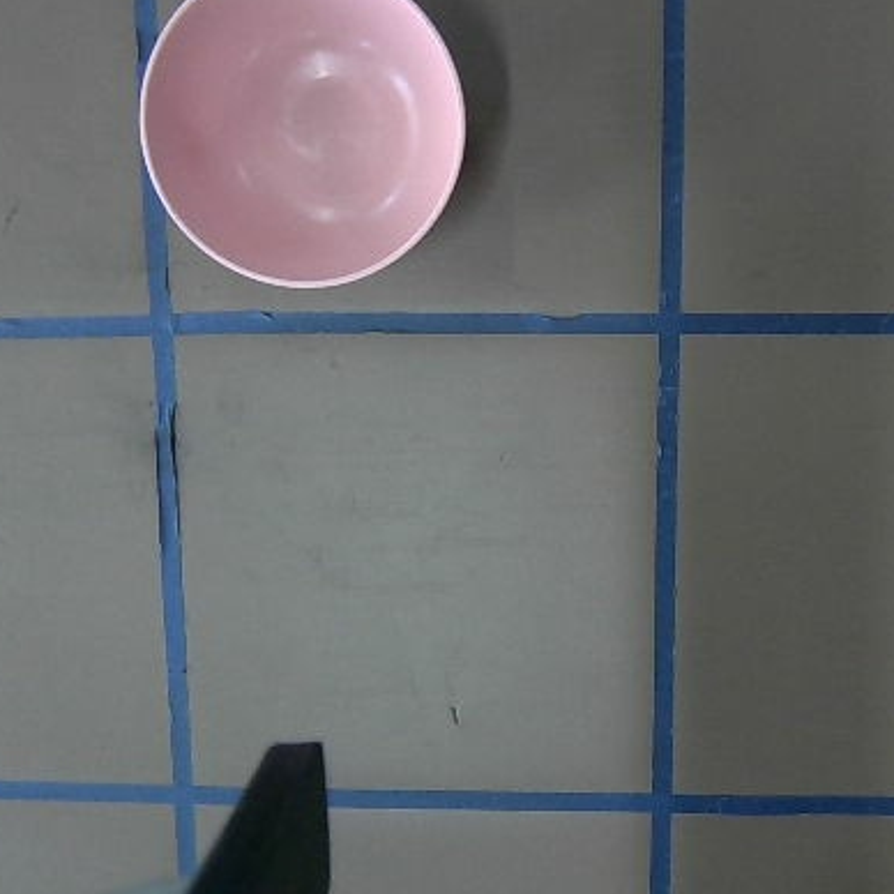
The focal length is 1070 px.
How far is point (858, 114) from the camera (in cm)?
48.0
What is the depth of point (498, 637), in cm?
51.9
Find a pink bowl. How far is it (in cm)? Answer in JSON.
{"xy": [302, 100], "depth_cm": 48.0}
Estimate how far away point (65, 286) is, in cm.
50.5
